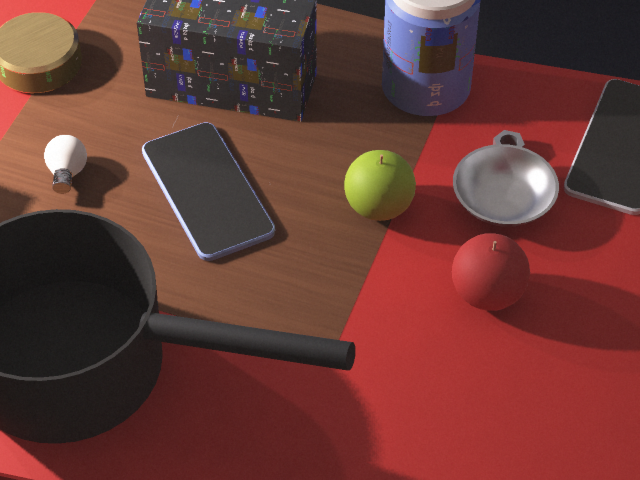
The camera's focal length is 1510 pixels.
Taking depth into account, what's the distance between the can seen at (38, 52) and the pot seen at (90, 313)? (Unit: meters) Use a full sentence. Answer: The segment joining the can seen at (38, 52) and the pot seen at (90, 313) has a length of 0.30 m.
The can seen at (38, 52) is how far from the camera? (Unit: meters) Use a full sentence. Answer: The z-distance from the camera to the can seen at (38, 52) is 1.46 m.
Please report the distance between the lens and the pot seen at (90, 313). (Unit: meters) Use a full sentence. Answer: From where the picture was taken, the pot seen at (90, 313) is about 1.30 m away.
